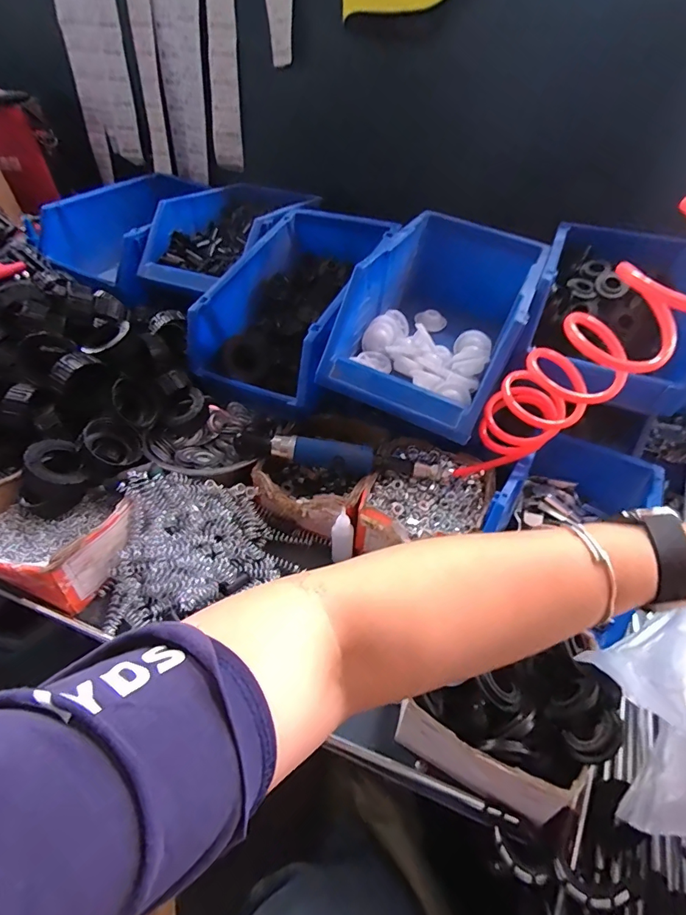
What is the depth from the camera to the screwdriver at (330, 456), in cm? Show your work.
Opposite edges: (236, 437), (450, 479)
Real size across the view ~ 27.4 cm
Size in pixels = sqrt((450 - 236)**2 + (479 - 437)**2) = 218 px
Focal length ~ 430 px
Distance from the camera = focal length * real size / size in pixels = 430 * 27.4 / 218 = 54.0 cm
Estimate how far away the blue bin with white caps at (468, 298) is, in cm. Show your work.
Opposite edges: (473, 223), (392, 416)
Real size across the view ~ 28.1 cm
Size in pixels = sqrt((473 - 392)**2 + (416 - 223)**2) = 209 px
Distance from the camera = focal length * real size / size in pixels = 430 * 28.1 / 209 = 57.8 cm
